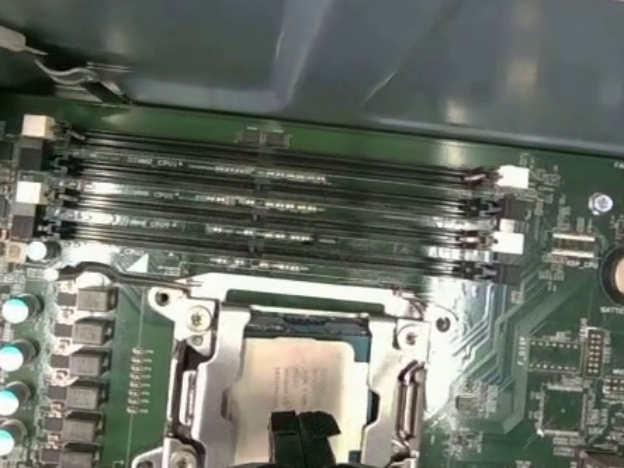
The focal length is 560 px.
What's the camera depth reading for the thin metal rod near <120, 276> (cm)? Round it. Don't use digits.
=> eighteen centimetres
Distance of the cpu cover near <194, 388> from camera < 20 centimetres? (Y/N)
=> Y
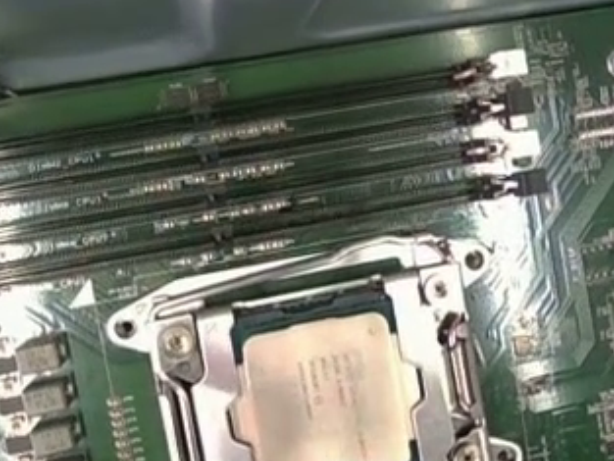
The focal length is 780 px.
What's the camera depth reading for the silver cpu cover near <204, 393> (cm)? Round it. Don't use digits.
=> twenty centimetres
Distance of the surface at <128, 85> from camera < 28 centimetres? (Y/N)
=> Y
